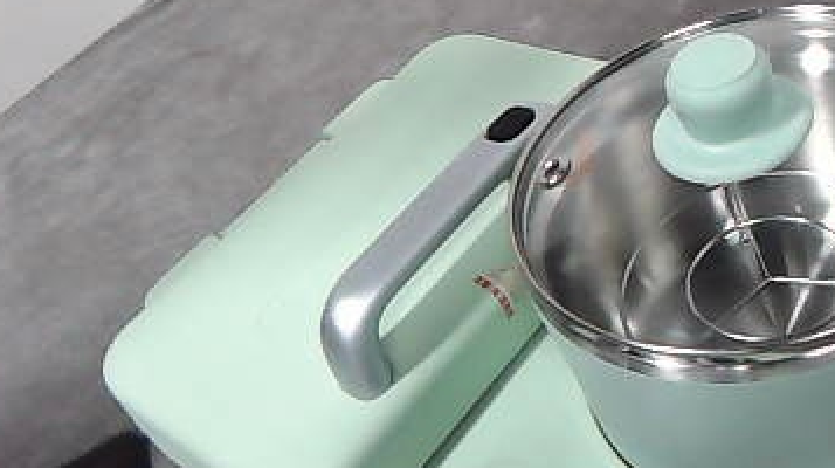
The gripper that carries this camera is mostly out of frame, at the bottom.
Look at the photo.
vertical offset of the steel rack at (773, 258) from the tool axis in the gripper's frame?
down by 70 mm
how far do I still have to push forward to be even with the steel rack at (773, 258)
216 mm
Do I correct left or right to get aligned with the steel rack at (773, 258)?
right
